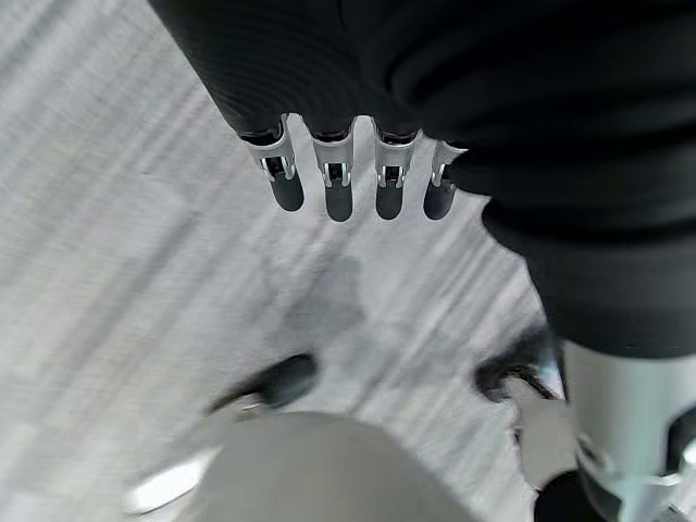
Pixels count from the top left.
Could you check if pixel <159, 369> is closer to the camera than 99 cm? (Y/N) Y
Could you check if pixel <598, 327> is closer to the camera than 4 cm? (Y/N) N
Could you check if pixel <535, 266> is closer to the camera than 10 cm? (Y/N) Y
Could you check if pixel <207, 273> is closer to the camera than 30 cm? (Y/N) N
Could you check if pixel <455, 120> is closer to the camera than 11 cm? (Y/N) Y
